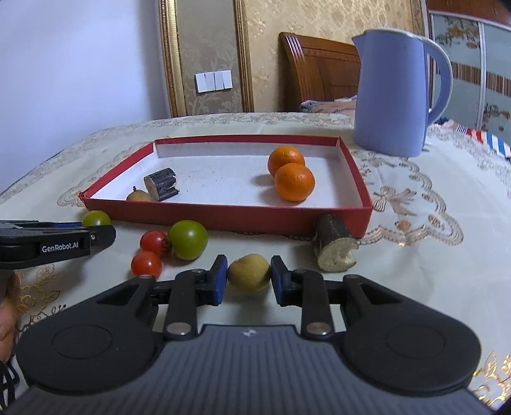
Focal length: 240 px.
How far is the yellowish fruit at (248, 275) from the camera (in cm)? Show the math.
Physical size ≈ 2.3 cm
Edge pixels: (248, 254), (248, 293)
Apparent size = 293 − 254 = 39 px
Distance from the camera = focal length × physical size / apparent size = 240 × 2.3 / 39 = 14.2 cm
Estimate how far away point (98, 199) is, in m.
0.233
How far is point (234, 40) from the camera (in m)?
0.951
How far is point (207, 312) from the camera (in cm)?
15.3
